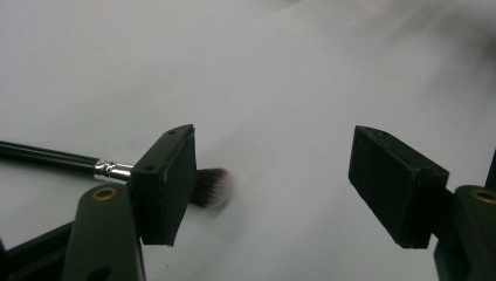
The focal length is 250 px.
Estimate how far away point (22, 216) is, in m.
0.139
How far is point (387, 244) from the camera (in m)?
0.183
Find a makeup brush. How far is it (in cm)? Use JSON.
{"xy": [108, 171], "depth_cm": 15.0}
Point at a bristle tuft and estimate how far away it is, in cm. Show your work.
Pixel: (214, 184)
Endpoints: (207, 207), (218, 168)
Span in pixels = √((218 - 207)² + (207 - 168)²) = 41 px
Real span ≈ 2.4 cm
Depth = focal length · real span / span in pixels = 250 · 2.4 / 41 = 14.6 cm
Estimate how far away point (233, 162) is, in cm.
18.5
